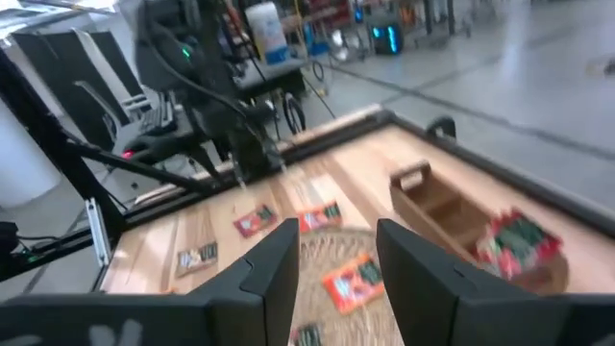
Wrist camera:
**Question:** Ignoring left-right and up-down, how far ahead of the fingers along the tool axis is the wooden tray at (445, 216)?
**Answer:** 31.0 cm

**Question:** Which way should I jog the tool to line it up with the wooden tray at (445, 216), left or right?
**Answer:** right

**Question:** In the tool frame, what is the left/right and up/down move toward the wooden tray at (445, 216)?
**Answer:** 18.9 cm to the right, 16.2 cm down

